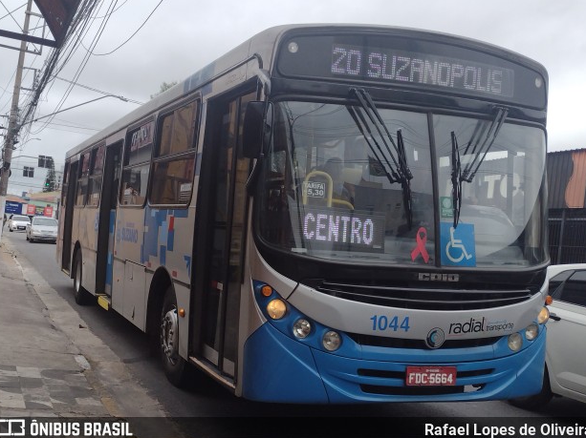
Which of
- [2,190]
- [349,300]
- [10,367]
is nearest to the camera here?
[349,300]

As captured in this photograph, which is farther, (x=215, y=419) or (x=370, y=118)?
(x=215, y=419)

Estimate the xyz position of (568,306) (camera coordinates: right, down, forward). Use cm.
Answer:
(269, 86, 670)

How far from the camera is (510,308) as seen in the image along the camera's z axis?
516 cm

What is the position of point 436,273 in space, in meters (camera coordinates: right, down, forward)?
(1.02, 0.39, 4.89)

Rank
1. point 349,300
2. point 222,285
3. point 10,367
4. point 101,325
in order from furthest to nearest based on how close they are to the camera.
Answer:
point 101,325 > point 10,367 > point 222,285 > point 349,300

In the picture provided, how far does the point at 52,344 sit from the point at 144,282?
161 centimetres

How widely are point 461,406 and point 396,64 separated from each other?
12.3ft

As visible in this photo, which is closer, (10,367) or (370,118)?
(370,118)

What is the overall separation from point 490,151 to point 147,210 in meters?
4.20

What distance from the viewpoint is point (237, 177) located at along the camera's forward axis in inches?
220

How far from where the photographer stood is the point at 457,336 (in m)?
4.94

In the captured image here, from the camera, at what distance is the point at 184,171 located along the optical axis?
22.2 feet

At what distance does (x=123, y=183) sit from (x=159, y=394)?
3576mm

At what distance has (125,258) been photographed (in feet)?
29.3

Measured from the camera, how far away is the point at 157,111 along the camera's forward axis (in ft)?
26.8

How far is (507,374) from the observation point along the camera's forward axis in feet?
17.1

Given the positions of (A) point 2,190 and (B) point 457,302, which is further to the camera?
(A) point 2,190

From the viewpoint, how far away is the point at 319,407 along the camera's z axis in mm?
6476

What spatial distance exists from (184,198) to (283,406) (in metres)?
2.21

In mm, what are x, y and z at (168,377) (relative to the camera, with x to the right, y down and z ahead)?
(-1282, 1637, 7063)

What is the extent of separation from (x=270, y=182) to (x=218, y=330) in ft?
4.85

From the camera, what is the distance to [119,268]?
933cm
